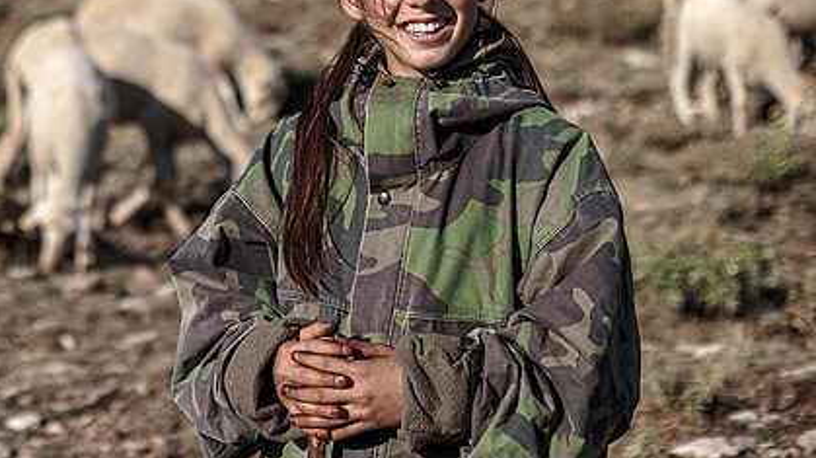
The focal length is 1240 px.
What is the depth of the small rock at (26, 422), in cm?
479.7
